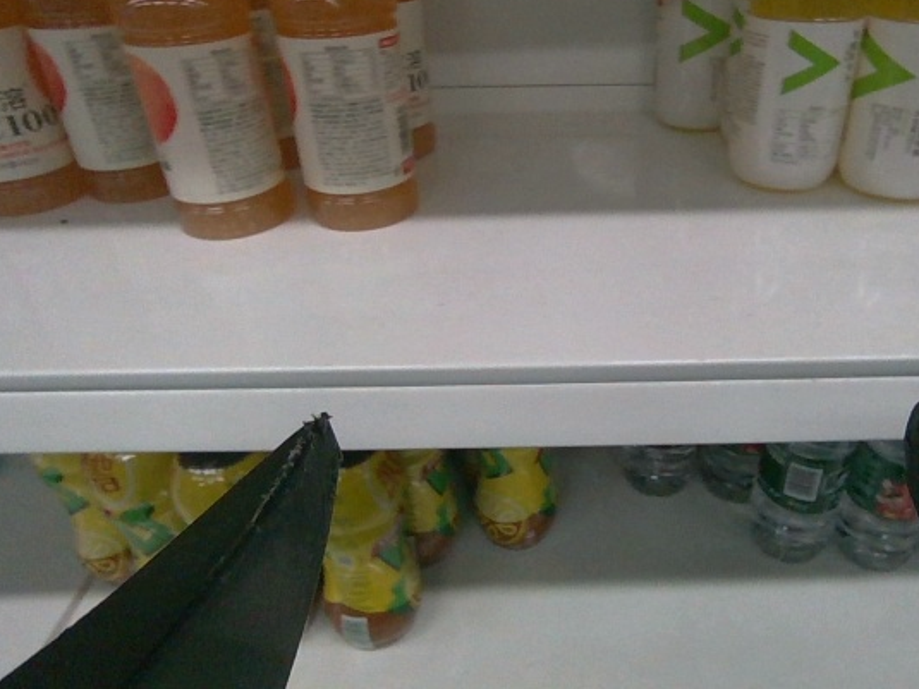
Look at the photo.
How much approach distance remains between the fingertips and the tea bottles at [248, 54]? (Unit: millimeters) Reply in plain English.
287 mm in the pointing direction.
Is the tea bottles at [248, 54] to the gripper's left or to its right? Reply in plain English.
Easy: left.
